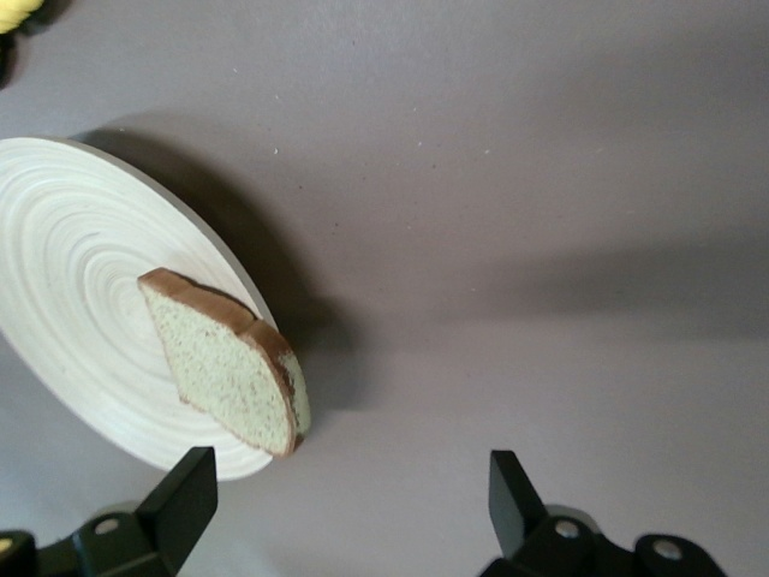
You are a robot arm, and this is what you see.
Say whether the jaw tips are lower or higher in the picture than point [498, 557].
higher
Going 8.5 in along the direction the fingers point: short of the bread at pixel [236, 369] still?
no
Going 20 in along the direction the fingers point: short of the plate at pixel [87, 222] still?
no
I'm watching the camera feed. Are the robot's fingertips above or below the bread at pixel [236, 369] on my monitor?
below
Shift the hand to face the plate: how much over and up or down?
left 8.0 in and up 3.5 in
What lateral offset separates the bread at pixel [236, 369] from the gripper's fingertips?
left 3.2 in
